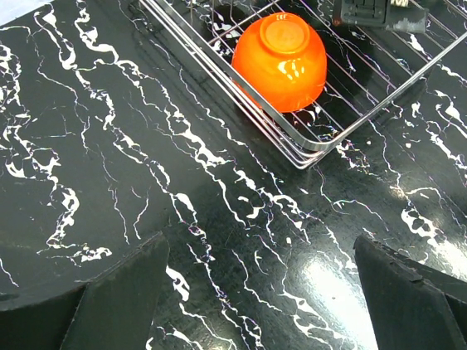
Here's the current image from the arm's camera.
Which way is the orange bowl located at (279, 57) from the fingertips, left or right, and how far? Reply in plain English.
That's 1.3 centimetres right.

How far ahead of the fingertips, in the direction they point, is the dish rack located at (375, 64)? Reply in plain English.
About 33.1 centimetres along the axis.

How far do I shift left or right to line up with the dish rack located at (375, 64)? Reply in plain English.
I'd say 14.3 centimetres right.

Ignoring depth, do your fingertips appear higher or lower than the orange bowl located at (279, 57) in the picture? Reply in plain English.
In the picture, the fingertips appear lower than the orange bowl located at (279, 57).

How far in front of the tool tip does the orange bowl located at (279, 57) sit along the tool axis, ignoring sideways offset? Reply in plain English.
Estimated 23.5 centimetres.

